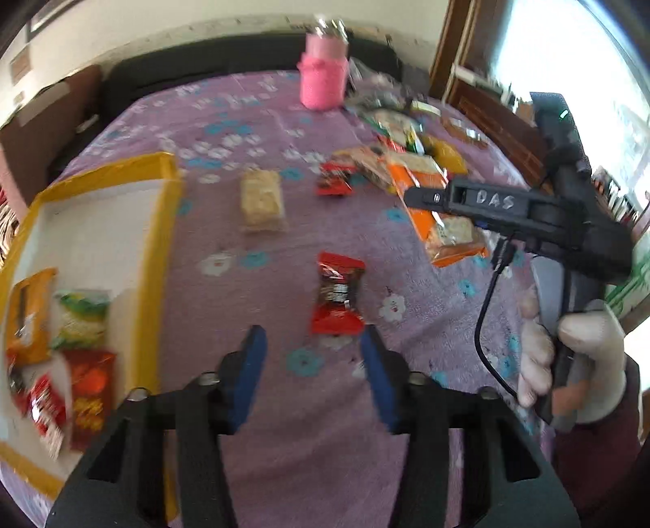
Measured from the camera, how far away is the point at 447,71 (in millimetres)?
1046

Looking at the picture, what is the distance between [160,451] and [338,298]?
5.59 inches

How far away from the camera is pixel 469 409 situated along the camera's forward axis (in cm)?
6.2

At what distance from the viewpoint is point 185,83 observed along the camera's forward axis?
98.0cm

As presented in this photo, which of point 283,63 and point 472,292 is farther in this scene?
point 283,63

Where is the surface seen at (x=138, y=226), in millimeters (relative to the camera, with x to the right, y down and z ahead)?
(-170, -39, 199)

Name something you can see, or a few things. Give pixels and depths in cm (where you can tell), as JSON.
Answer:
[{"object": "yellow-rimmed white box", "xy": [159, 228], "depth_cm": 16.1}, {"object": "clear-wrapped pale cracker bar", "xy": [262, 201]}, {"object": "small red-and-black candy wrapper", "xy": [337, 299], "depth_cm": 17.2}]

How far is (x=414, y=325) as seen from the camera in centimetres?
17.7

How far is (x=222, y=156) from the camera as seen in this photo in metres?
0.273

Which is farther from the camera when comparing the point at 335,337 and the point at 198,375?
the point at 335,337

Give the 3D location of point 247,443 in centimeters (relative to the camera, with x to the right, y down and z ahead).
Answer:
(-3.9, 10.7, 11.9)

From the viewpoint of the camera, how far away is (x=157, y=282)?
152 millimetres

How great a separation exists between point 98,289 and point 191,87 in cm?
56.4

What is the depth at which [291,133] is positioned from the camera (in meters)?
0.308

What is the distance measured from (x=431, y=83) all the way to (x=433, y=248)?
5.593 ft

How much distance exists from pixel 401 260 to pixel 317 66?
13.48 inches

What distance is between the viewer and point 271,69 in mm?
1051

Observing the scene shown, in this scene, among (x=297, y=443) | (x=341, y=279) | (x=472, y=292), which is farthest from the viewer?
(x=472, y=292)
